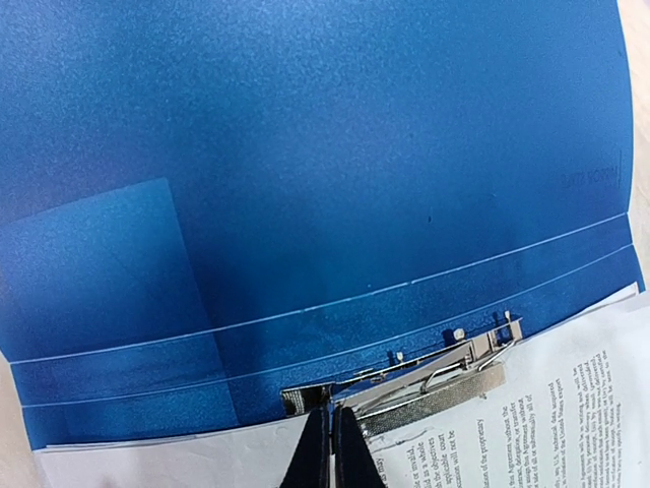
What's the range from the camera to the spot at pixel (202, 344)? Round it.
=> Somewhere near 11 centimeters.
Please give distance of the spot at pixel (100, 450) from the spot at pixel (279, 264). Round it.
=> Around 10 centimeters, point to point.
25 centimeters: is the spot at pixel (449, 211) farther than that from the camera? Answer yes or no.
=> no
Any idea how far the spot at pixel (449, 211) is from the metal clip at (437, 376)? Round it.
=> Around 6 centimeters.
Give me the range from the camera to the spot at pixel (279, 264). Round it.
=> That's 11 centimeters.
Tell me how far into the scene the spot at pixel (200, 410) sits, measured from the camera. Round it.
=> 10 centimeters from the camera.
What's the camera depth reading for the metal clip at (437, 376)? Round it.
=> It's roughly 11 centimeters from the lens.
